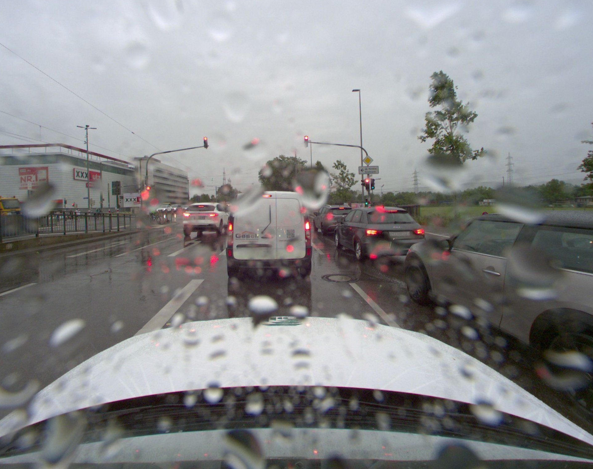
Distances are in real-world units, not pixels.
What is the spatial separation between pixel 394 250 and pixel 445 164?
37.9ft

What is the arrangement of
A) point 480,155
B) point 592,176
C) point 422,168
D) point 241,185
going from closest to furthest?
point 241,185 < point 480,155 < point 422,168 < point 592,176

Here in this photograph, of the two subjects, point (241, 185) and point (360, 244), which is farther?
point (360, 244)

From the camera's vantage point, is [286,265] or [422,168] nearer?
[286,265]

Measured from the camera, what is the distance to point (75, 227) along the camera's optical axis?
40.0ft

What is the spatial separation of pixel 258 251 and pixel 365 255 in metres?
3.08

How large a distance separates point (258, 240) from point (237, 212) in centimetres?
70

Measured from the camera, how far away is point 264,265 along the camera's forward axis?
19.2ft

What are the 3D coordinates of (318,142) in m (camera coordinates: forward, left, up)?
(23.00, -1.66, 7.07)

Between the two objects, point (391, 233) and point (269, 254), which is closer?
point (269, 254)

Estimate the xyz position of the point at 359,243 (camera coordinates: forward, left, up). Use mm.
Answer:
(7609, -1518, -196)

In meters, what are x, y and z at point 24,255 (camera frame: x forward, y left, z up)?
(8.89, 8.56, -0.67)

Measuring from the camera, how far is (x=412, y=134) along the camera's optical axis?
71.9 feet

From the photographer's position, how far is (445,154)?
16876 mm

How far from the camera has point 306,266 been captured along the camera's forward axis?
236 inches

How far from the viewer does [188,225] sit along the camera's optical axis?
14.1m

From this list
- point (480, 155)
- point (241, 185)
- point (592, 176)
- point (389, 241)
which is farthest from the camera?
point (592, 176)

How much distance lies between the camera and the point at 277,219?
5.87 m

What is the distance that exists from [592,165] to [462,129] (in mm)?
25992

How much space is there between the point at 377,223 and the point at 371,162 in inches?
664

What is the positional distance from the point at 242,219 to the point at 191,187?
9.21 meters

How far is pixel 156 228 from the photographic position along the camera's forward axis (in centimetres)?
1945

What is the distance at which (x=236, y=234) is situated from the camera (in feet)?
19.3
